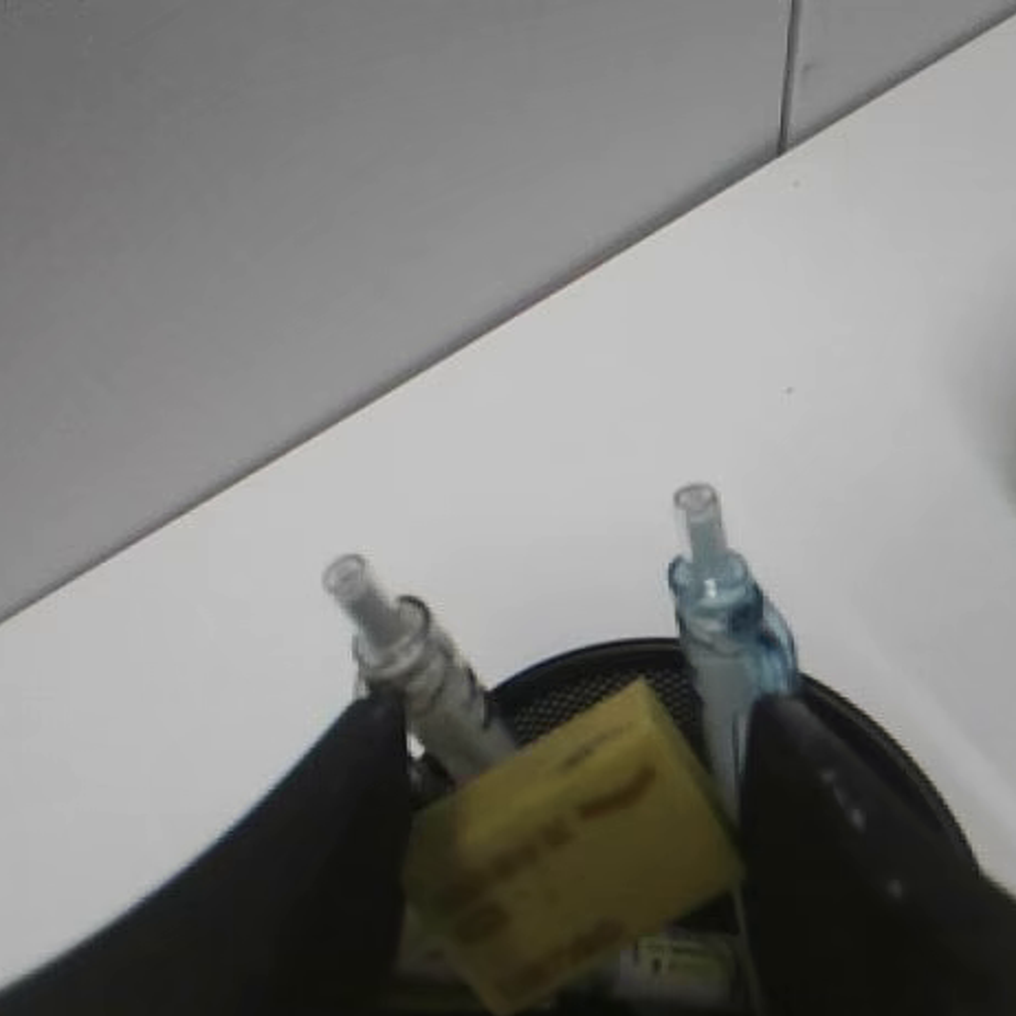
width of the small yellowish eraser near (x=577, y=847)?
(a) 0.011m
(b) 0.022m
(b)

